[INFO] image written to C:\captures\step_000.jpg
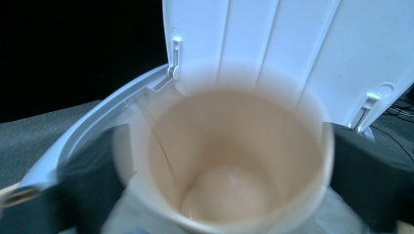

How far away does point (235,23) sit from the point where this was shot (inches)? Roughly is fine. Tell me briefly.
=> Around 6 inches.
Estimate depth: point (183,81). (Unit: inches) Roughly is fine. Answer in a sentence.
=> Point (183,81) sits about 8 inches away.
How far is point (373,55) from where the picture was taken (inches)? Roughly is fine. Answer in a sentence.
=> I'd say 5 inches.
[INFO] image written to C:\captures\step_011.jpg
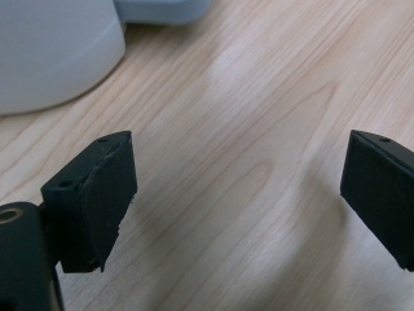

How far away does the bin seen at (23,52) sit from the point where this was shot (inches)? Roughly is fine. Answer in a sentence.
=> It's roughly 4 inches from the lens.
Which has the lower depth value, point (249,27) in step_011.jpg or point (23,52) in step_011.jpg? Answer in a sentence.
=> Point (23,52) in step_011.jpg is nearer the lens.
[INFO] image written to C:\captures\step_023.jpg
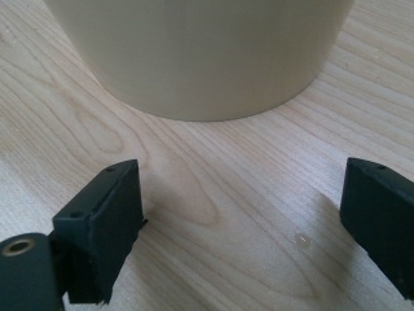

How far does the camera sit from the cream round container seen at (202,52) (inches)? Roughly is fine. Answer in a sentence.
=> I'd estimate 4 inches.
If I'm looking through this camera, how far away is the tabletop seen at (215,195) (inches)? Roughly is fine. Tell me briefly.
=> About 4 inches.
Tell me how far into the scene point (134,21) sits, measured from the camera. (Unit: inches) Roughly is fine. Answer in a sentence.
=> I'd say 3 inches.
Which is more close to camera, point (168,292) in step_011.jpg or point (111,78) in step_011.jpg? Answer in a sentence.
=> That's point (168,292) in step_011.jpg.
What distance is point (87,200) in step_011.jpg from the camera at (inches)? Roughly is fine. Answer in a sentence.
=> I'd estimate 3 inches.
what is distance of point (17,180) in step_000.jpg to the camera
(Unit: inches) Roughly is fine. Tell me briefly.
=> Depth: 42 inches.
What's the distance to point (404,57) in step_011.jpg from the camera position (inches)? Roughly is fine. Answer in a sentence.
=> I'd estimate 5 inches.
